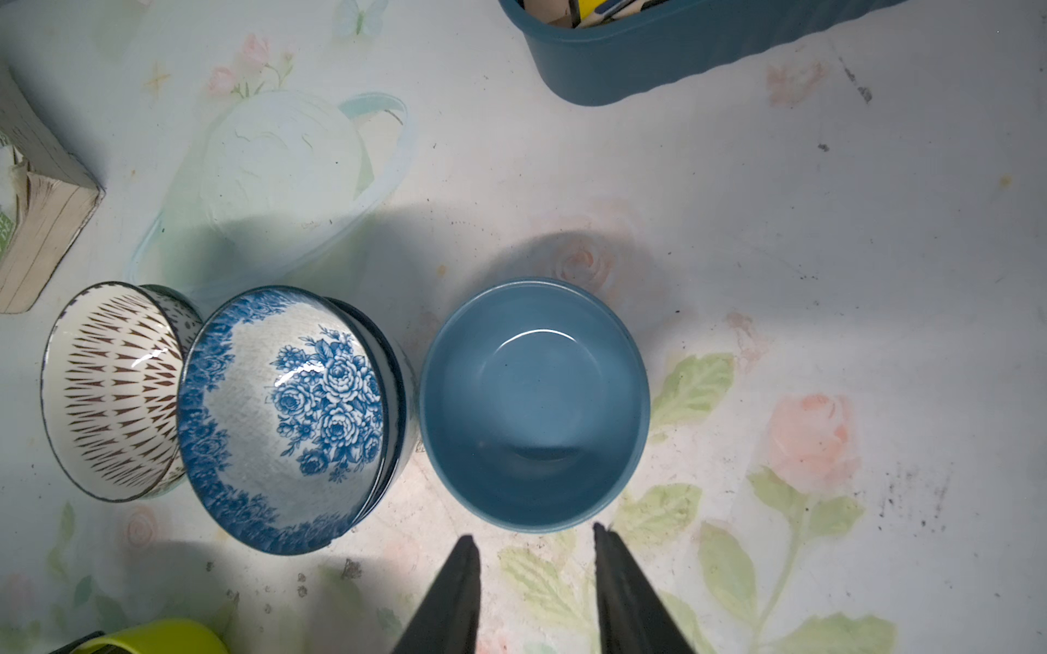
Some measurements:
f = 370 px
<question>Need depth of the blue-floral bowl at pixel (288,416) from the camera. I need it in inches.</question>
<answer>Around 8.5 in.</answer>
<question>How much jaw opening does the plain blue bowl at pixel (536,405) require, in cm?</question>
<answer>I'd say 11.3 cm.</answer>
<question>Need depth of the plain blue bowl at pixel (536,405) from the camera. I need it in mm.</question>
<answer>It's about 215 mm away.</answer>
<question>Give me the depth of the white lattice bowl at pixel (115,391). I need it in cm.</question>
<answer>It's about 23.5 cm away.</answer>
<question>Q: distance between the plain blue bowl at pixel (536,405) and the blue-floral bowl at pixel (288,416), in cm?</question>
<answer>Around 14.5 cm, point to point.</answer>
